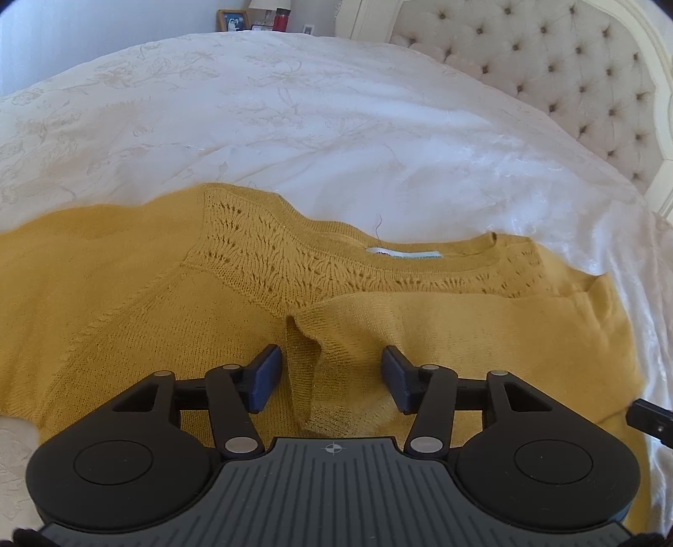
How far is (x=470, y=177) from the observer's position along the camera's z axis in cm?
34.2

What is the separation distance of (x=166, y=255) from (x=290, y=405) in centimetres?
10.7

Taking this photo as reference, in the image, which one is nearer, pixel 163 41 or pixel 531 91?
pixel 163 41

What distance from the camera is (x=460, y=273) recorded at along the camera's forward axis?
21.0cm

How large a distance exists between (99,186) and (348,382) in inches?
8.78

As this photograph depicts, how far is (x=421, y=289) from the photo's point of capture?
19.2 centimetres

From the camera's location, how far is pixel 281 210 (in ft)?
0.685

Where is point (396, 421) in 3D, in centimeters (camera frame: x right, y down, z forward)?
(2.8, 6.3, 12.9)

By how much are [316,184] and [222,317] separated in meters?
0.144

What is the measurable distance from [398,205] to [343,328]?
0.157m

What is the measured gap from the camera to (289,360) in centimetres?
13.2

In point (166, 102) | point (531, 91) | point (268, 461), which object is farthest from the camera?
point (531, 91)

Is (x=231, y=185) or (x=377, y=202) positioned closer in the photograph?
(x=231, y=185)

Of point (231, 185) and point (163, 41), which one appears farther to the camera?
point (163, 41)

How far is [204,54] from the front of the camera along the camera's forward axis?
0.407m

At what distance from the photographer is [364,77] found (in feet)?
1.618

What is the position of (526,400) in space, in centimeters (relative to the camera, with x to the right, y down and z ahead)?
(5.9, 3.6, 7.7)

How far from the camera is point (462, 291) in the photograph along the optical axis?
7.83 inches

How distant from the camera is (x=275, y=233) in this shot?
0.635 ft

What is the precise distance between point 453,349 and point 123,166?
0.269m

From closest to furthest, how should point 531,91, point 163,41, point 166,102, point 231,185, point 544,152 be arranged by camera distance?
point 231,185 → point 166,102 → point 163,41 → point 544,152 → point 531,91

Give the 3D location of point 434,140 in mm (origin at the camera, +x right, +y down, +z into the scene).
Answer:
(132, -184, 367)

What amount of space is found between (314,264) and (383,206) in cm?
9.9
